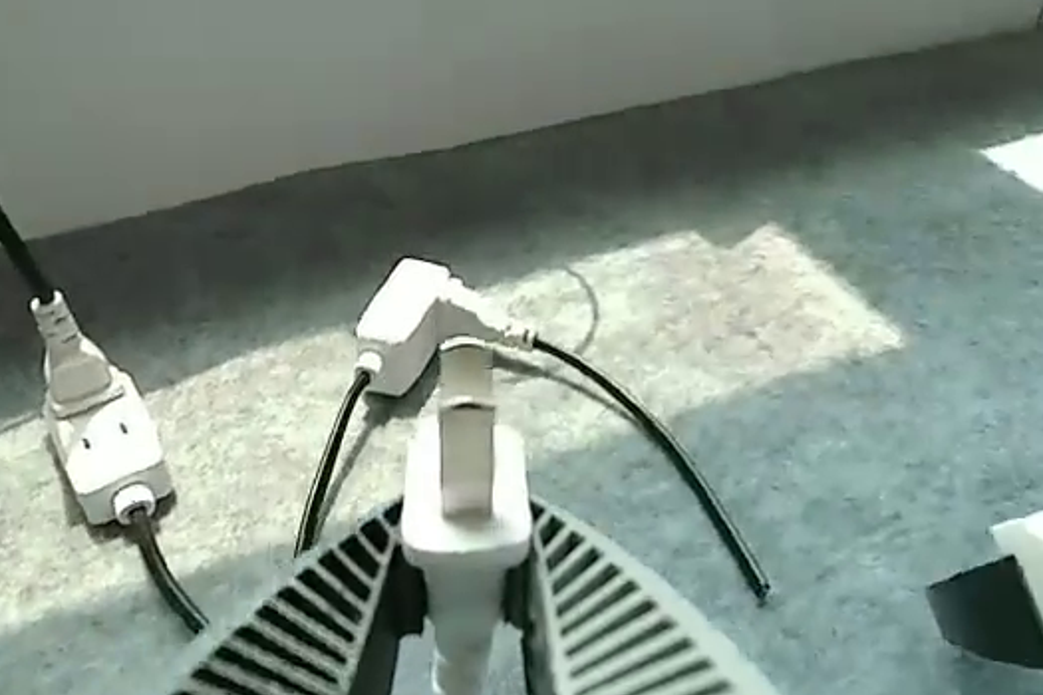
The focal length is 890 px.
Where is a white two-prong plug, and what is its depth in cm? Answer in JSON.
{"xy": [102, 433], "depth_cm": 29.2}
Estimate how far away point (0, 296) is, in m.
0.380
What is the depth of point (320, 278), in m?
0.385
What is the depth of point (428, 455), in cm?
12.7
